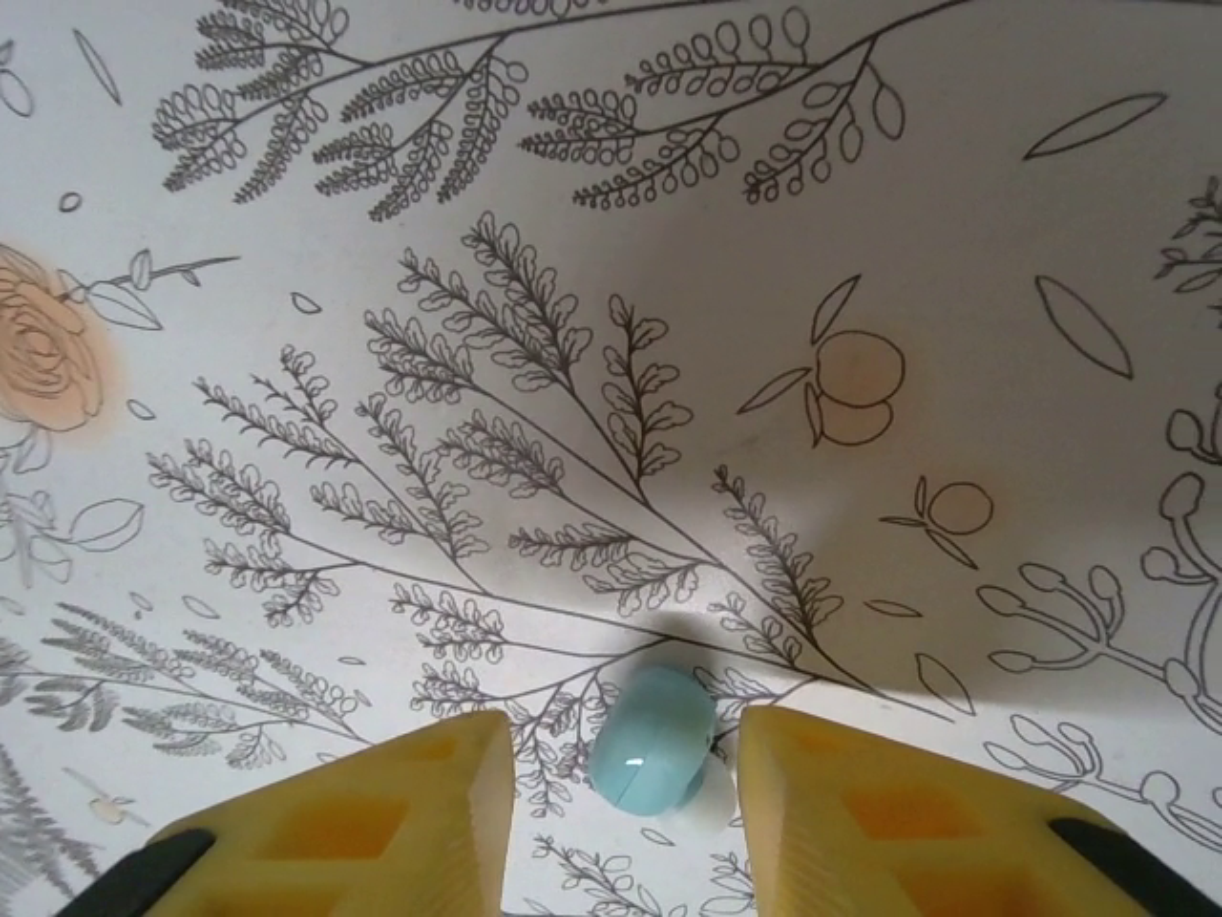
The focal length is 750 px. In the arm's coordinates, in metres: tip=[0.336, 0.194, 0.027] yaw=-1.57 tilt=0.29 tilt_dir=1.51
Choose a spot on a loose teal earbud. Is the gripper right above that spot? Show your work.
Loose teal earbud: pixel (653, 732)
Going straight down, the gripper lands at: (640, 702)
Offset right in the picture ~ 0.002 m
Offset up in the picture ~ -0.003 m
Picture right, in the arm's axes = (cos(yaw), sin(yaw)) = (cos(-1.57), sin(-1.57)) = (0.001, -1.000)
Picture up, in the arm's axes = (-sin(yaw), cos(yaw)) = (1.000, 0.001)
Move = offset right * picture right + offset up * picture up = 0.002 * (0.001, -1.000) + (-0.003) * (1.000, 0.001) = (-0.003, -0.002) m
Target = tip + move = (0.336, 0.194) + (-0.003, -0.002) = (0.333, 0.192) m
Distance to move = sqrt((-0.003)**2 + (-0.002)**2) = 0.004 m
Lined up (within 0.02 m)? 0.004 < 0.02, so yes
